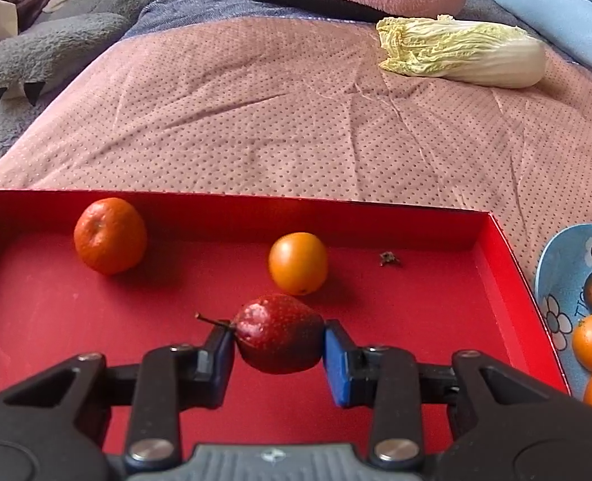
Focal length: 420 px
Of the spot at pixel column 542, row 112 and the spot at pixel column 151, row 434, the one in front from the camera's view is the spot at pixel column 151, row 434.
Given the spot at pixel column 196, row 395 and the spot at pixel column 112, row 57, the farther one from the lens is the spot at pixel column 112, row 57.
The camera sees the spot at pixel column 286, row 112 at a depth of 0.345 m.
Measured from the camera, the spot at pixel column 286, row 168 is 0.301 m away.
Measured from the camera, the spot at pixel column 302, row 120 is 0.342 m away.
